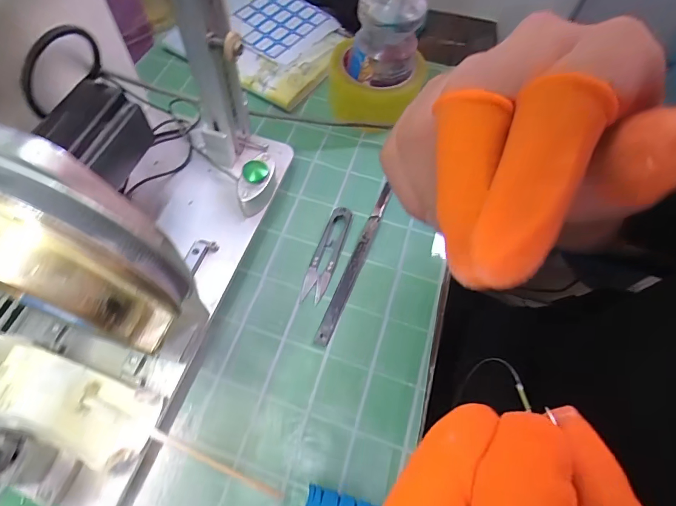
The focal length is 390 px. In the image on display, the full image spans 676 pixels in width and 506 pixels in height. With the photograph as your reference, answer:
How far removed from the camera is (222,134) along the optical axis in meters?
0.344

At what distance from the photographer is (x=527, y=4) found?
0.512 metres

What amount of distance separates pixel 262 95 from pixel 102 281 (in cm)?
35.4

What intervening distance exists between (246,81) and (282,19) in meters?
0.118

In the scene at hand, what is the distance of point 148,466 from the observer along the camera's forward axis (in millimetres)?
267

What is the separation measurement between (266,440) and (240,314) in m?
0.103

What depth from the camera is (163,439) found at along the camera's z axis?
258 mm

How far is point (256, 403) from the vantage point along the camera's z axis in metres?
0.297

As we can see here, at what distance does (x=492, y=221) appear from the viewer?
101mm

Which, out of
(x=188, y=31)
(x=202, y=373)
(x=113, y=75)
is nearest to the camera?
(x=188, y=31)

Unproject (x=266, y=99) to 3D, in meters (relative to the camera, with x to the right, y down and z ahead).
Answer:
(-0.086, -0.182, 0.449)

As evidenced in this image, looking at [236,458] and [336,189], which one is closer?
[236,458]

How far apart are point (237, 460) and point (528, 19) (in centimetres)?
30.5

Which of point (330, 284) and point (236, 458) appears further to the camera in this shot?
point (330, 284)

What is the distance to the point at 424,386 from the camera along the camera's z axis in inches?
12.40

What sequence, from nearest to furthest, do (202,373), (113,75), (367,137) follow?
(202,373)
(113,75)
(367,137)

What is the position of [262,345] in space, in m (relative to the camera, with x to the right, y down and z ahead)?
(-0.065, 0.078, 0.320)

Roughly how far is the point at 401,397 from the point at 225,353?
15.0 cm

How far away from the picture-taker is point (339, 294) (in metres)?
0.341

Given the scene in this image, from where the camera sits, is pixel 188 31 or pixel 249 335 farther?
pixel 249 335

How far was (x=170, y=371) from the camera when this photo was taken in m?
0.285

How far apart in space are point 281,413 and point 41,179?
23.0 centimetres

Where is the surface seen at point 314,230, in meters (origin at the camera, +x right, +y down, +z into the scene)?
(-0.024, -0.022, 0.375)
